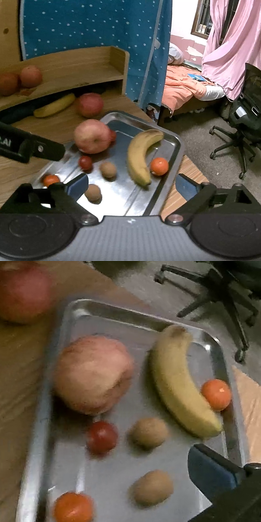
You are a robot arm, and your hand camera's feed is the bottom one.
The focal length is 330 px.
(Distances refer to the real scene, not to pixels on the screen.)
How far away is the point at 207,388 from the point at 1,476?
20.6 cm

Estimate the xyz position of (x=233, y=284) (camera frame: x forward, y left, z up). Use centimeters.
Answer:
(171.8, -59.9, 59.0)

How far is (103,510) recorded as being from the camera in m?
0.24

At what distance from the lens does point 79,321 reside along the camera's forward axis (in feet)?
1.08

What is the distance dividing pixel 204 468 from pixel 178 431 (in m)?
0.18

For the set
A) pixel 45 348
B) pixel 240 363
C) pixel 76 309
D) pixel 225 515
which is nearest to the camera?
pixel 225 515

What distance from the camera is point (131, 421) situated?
11.40 inches

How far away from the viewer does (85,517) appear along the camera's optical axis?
8.17 inches

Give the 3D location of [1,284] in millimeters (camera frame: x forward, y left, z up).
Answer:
(263, 113, 95)

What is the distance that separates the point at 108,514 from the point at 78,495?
3.7cm

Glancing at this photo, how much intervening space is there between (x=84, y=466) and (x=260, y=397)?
0.765 feet

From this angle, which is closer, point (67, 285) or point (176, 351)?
point (176, 351)

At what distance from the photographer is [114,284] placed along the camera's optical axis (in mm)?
390

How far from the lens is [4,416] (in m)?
0.25

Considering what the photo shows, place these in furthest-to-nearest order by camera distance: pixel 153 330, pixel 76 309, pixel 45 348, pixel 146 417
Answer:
pixel 153 330
pixel 76 309
pixel 45 348
pixel 146 417

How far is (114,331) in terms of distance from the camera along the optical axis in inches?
13.48

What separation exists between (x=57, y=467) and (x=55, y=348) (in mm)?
108

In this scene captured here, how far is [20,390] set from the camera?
266mm

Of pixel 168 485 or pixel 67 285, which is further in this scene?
pixel 67 285

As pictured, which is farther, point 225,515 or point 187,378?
point 187,378

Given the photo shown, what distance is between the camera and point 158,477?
0.794ft

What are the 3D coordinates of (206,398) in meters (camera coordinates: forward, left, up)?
(0.315, -0.075, -0.007)

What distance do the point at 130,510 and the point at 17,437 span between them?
106 millimetres
